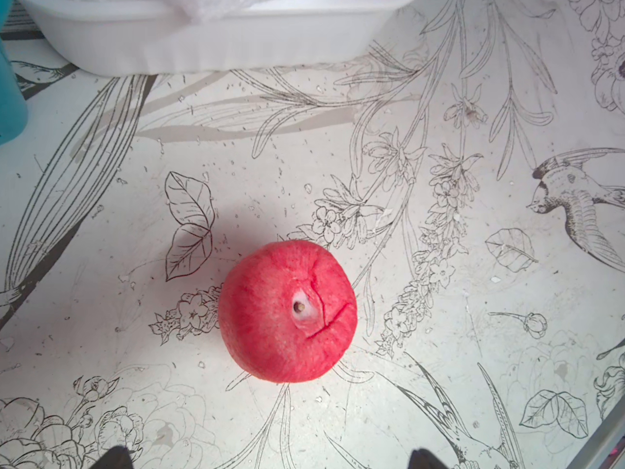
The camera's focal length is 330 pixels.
[INFO] the bare round red apple width across: 7 centimeters.
